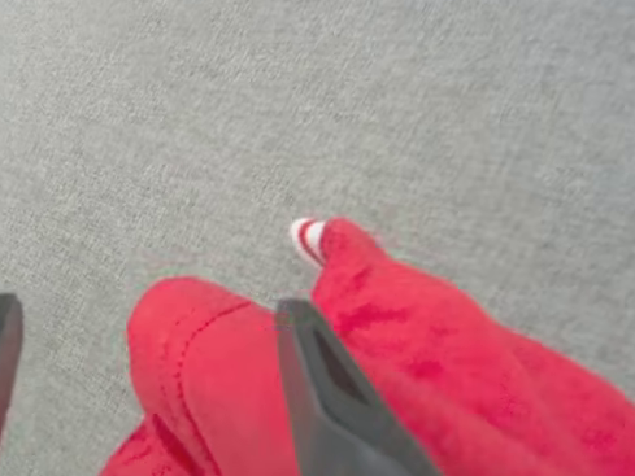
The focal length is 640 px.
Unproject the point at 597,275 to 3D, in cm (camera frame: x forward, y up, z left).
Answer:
(16.7, -0.9, -6.1)

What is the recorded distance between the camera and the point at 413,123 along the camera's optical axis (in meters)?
0.21

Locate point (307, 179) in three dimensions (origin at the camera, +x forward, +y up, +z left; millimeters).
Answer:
(214, 19, 4)

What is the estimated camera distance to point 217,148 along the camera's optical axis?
23.8cm

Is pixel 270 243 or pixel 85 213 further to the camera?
pixel 85 213

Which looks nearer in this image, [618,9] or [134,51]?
[618,9]

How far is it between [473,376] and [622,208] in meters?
0.06

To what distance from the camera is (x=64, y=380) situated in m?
0.22

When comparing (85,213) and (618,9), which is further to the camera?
(85,213)

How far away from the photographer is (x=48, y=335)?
0.771 feet

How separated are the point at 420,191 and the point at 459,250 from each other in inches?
0.88

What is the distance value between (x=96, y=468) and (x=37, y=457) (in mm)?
32

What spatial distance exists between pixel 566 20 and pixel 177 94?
0.14 metres

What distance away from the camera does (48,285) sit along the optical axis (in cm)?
24.8

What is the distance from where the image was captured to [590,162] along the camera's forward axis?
0.18 meters

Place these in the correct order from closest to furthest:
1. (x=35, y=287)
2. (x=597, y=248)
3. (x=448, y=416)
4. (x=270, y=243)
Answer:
(x=448, y=416), (x=597, y=248), (x=270, y=243), (x=35, y=287)

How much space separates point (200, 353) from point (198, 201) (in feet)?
0.33

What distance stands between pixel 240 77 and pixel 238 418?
0.15 m

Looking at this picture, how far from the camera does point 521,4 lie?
0.21 metres

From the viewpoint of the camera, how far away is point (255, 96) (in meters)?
0.24

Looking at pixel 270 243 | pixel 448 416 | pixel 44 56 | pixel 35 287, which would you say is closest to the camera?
pixel 448 416

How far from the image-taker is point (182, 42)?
0.917ft

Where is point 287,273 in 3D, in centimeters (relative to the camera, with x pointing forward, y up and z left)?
(20.0, -1.1, 0.9)
